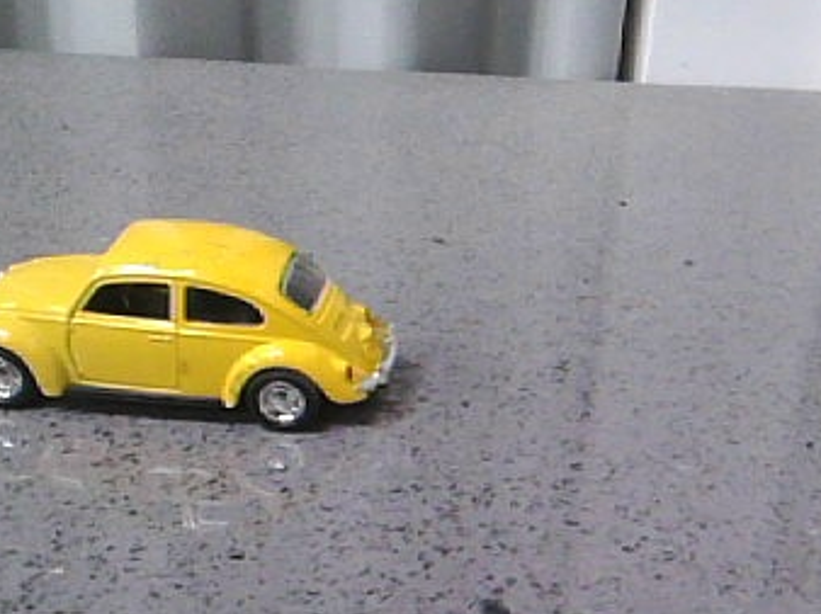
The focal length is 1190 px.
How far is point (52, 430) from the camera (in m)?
0.292
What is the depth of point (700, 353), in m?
0.358
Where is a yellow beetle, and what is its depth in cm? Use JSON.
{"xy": [222, 314], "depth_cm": 29.1}
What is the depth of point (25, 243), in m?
0.390
